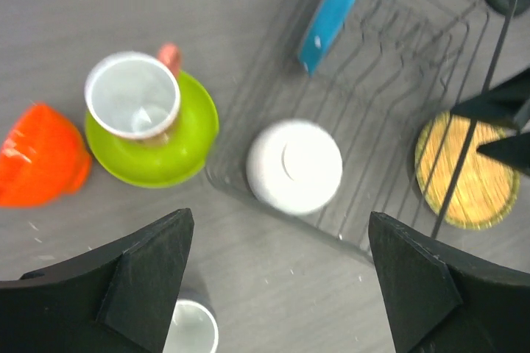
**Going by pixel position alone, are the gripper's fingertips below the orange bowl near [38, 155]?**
Yes.

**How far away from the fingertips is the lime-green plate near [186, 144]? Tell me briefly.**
28.3 centimetres in a straight line.

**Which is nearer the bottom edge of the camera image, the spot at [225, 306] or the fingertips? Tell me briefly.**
The spot at [225, 306] is nearer the bottom of the camera image than the fingertips.

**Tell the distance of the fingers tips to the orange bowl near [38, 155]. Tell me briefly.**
It measures 25.5 centimetres.

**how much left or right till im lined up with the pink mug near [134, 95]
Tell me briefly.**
Best guess: 15.3 centimetres left.

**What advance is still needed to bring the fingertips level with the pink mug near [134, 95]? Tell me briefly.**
Approximately 19.6 centimetres.

